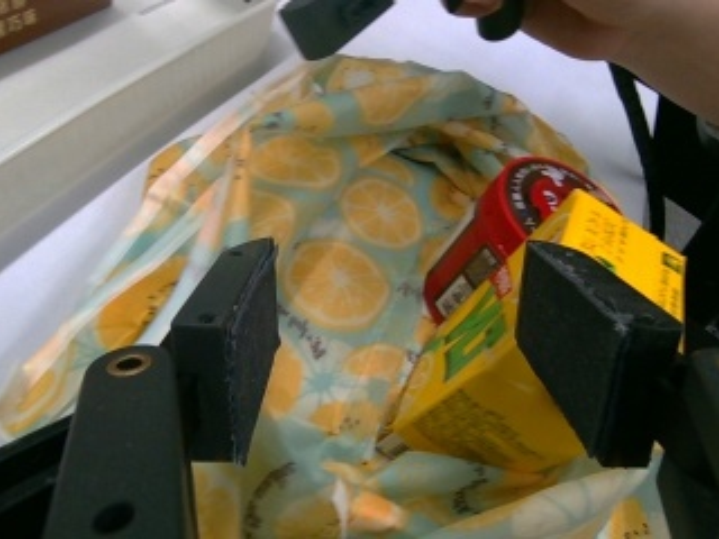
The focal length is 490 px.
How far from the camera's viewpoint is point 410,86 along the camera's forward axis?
217 millimetres

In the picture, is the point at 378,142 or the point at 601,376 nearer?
the point at 601,376

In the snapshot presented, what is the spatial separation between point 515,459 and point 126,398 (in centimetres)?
12.5

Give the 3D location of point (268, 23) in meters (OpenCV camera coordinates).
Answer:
(-0.055, -0.150, 0.293)

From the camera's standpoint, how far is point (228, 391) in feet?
0.236

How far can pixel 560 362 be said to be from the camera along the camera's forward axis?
8.9 cm

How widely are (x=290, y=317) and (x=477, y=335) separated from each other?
0.280ft

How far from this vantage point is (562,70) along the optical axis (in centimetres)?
43.5

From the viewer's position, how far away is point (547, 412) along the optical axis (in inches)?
4.74

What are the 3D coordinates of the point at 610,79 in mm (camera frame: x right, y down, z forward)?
(233, -177, 455)

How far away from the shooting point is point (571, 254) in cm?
9.5

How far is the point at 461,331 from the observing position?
0.182 metres

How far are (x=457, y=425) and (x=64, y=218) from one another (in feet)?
0.594

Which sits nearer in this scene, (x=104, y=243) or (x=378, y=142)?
(x=104, y=243)

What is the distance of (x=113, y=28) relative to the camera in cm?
27.8

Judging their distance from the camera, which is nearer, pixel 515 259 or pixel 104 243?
pixel 515 259

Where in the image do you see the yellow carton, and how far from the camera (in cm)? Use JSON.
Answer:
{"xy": [488, 398], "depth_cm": 14.4}

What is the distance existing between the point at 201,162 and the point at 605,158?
0.317 metres
